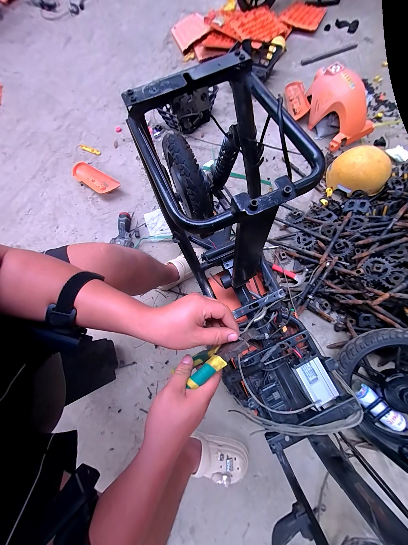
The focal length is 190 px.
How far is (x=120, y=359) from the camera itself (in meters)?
0.799

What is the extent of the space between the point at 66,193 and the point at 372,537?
189.2cm

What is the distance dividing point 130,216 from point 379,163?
118.2 cm

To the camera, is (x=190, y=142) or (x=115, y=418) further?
(x=190, y=142)

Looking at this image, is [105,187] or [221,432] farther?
[105,187]

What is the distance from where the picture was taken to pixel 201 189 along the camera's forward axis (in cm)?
56.3

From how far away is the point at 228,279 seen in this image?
52.5 centimetres

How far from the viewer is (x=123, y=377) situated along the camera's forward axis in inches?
30.58

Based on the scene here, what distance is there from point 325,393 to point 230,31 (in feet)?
7.453

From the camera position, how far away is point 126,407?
744 millimetres

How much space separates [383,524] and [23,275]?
611mm

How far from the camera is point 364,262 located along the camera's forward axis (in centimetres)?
73.9

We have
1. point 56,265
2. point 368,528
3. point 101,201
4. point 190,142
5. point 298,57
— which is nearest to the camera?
point 56,265

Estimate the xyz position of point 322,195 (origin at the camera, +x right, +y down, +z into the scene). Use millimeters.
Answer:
(614, -397, 958)

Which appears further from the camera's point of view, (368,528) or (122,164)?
(122,164)

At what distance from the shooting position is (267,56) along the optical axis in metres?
1.329

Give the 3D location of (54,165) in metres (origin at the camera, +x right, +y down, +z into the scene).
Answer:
(-0.860, -0.614, 1.071)

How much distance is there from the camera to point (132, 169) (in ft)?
3.438

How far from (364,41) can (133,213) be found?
2198 mm

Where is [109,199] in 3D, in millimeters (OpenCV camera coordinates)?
(-514, -399, 1014)

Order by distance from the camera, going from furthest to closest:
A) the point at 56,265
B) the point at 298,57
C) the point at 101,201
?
the point at 298,57, the point at 101,201, the point at 56,265

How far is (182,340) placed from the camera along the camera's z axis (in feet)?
0.828

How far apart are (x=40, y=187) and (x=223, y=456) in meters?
1.563
